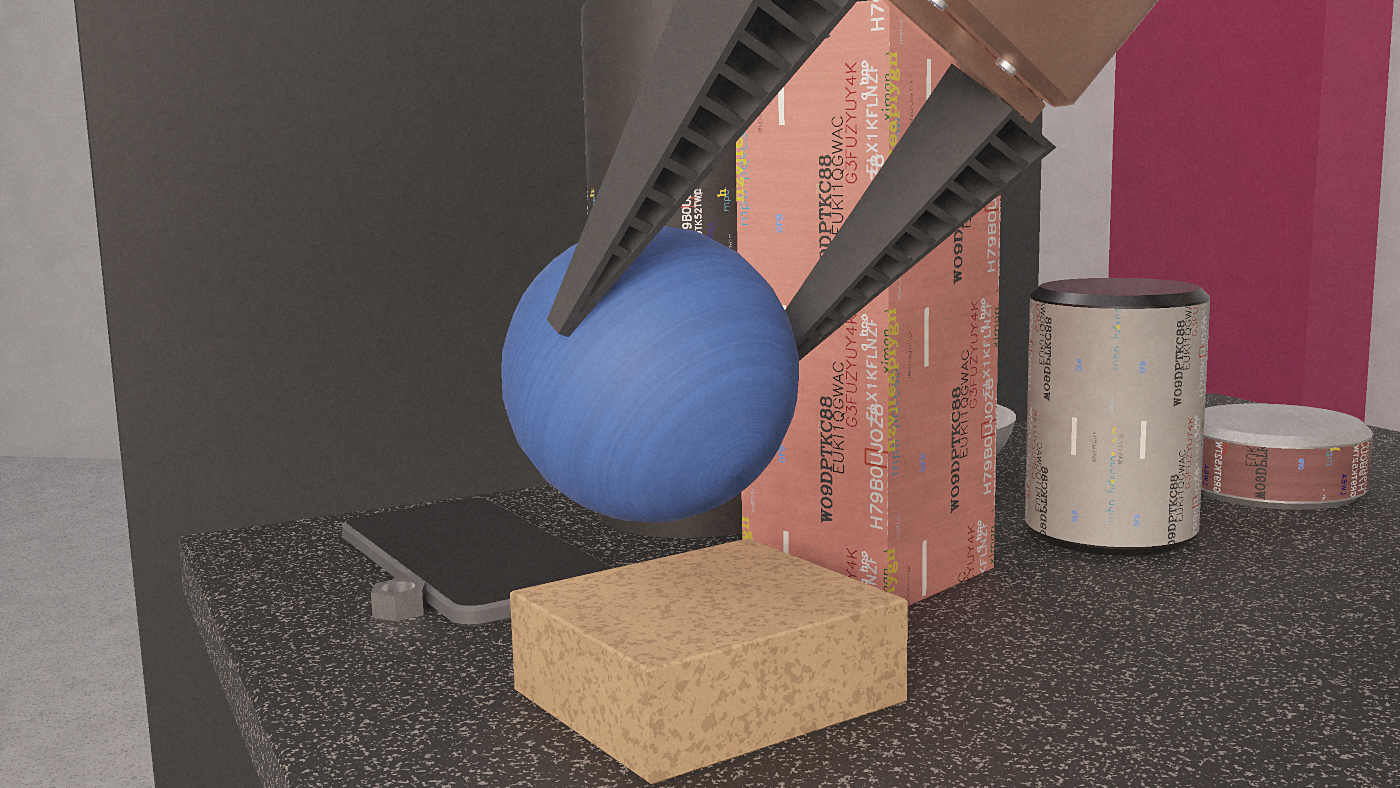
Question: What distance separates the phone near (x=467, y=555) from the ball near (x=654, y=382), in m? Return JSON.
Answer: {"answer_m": 0.319}

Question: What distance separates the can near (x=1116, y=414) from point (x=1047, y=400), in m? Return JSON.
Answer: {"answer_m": 0.031}

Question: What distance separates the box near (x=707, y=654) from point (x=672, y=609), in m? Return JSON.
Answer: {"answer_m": 0.038}

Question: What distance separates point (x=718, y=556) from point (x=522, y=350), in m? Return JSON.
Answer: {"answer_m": 0.204}

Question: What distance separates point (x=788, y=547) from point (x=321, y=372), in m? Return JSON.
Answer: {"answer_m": 0.412}

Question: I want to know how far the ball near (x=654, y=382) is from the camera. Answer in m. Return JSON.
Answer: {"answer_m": 0.281}

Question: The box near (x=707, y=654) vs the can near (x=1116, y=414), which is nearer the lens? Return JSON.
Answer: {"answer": "box"}

